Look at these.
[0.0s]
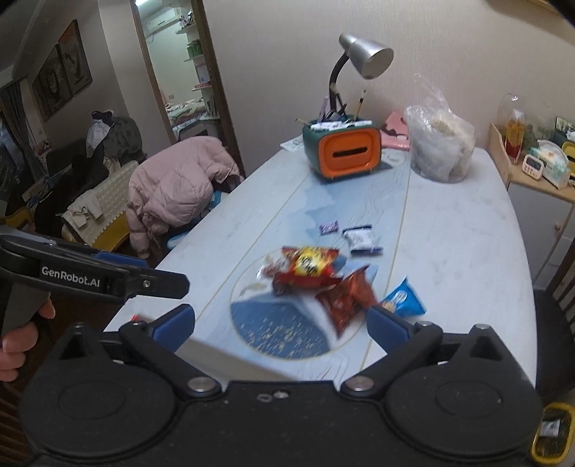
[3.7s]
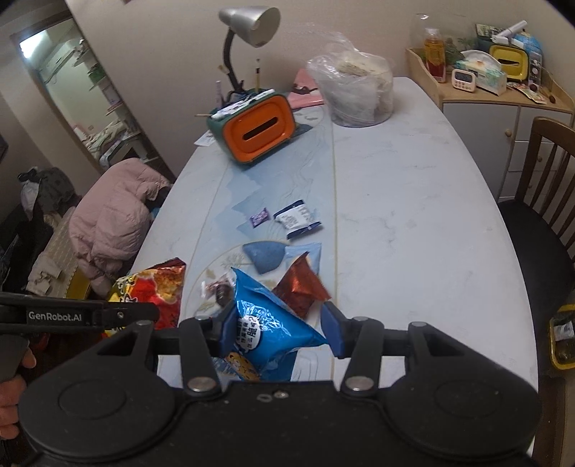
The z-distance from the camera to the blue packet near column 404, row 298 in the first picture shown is 37 centimeters.
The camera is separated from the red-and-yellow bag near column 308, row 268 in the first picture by 43 centimeters.
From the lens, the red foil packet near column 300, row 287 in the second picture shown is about 35 centimeters away.
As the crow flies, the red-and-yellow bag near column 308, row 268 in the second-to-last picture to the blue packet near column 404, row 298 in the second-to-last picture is 16 centimeters.
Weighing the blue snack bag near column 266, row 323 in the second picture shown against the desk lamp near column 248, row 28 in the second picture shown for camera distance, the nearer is the blue snack bag.
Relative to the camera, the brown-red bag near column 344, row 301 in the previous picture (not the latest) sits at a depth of 38 centimeters.
